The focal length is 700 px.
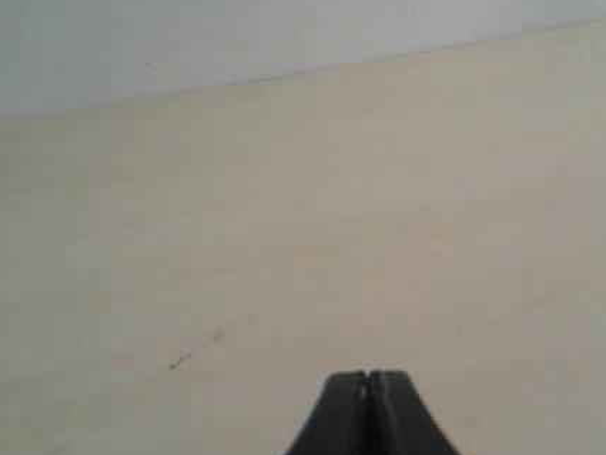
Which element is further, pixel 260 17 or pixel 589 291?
pixel 260 17

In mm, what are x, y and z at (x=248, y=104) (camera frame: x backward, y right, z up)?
(-627, -47, 108)

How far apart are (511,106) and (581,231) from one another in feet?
0.587

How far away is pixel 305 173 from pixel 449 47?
25.5 cm

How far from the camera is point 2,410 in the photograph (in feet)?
1.193

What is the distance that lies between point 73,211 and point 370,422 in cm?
45.1

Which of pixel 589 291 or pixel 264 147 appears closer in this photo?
pixel 589 291

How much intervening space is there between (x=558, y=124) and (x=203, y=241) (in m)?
0.285

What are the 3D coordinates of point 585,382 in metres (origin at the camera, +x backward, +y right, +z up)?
(-0.326, 0.135, -0.074)

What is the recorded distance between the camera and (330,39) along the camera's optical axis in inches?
25.89

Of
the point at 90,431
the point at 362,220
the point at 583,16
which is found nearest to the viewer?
the point at 90,431

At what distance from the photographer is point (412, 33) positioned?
66.9cm

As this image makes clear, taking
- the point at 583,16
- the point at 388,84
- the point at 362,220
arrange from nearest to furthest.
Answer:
the point at 362,220 → the point at 388,84 → the point at 583,16

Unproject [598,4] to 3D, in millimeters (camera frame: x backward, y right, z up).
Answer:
(-683, 293, 221)

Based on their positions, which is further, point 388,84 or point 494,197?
point 388,84

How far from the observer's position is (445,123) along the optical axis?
21.87 inches

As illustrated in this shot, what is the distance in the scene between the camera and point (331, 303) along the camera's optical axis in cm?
39.7

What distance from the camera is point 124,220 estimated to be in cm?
49.4

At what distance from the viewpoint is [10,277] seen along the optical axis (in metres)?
0.455

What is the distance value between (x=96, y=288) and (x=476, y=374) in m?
0.233

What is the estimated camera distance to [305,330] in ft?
1.250

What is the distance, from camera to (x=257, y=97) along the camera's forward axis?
25.02 inches

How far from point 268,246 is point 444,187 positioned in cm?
13.0
